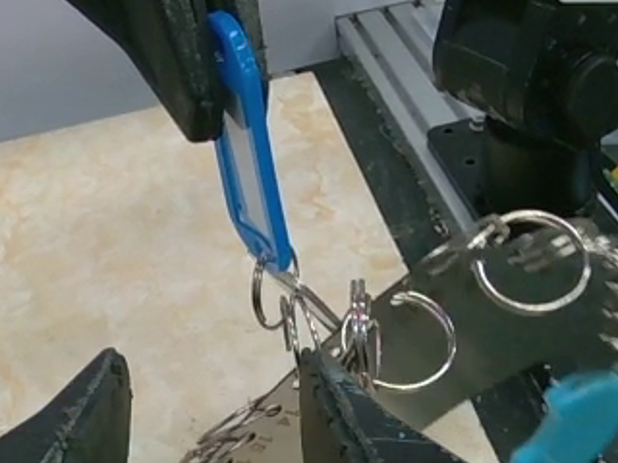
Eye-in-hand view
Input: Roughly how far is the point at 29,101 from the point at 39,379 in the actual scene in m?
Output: 0.360
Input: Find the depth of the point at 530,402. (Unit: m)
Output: 0.396
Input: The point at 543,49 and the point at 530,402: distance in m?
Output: 0.173
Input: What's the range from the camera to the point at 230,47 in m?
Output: 0.121
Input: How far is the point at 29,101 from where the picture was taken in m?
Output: 0.693
